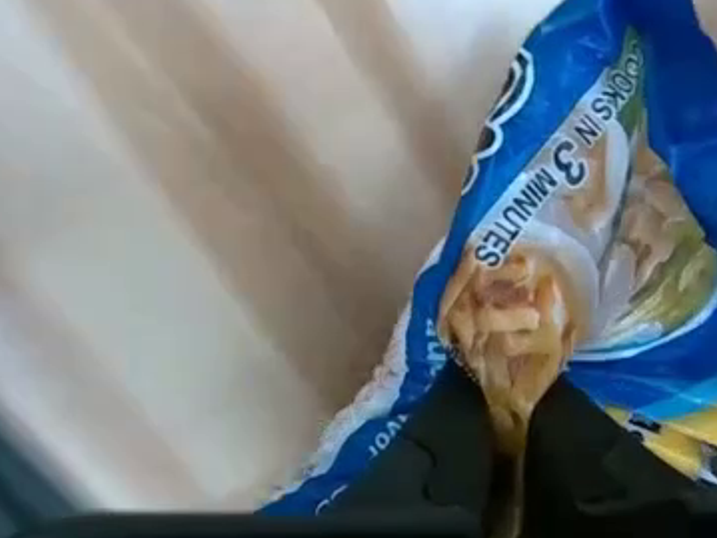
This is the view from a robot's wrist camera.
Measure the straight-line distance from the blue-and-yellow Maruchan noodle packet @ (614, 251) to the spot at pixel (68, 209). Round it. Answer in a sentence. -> The Euclidean distance from the blue-and-yellow Maruchan noodle packet @ (614, 251) to the spot at pixel (68, 209) measures 9 centimetres.
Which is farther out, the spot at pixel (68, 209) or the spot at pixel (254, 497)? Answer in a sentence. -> Given the spot at pixel (68, 209) and the spot at pixel (254, 497), the farther one from the lens is the spot at pixel (254, 497).
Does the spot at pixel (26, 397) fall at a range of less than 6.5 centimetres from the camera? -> no
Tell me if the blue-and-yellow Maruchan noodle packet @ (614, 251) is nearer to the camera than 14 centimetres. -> yes
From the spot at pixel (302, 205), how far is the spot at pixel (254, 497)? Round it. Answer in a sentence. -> The segment joining the spot at pixel (302, 205) and the spot at pixel (254, 497) has a length of 6 centimetres.
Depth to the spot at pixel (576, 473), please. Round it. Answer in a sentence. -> From the viewpoint of this photo, the spot at pixel (576, 473) is 6 centimetres away.
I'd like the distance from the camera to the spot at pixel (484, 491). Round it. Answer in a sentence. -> In camera coordinates, the spot at pixel (484, 491) has a depth of 6 centimetres.
